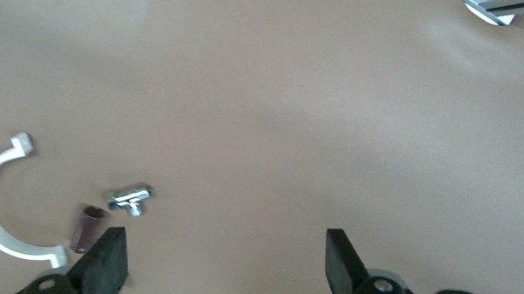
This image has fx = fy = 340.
- end effector lateral offset to the brown cylinder at (86,227) (mm; count right as positive): -214
- TCP approach offset of the brown cylinder at (86,227) (mm): 296
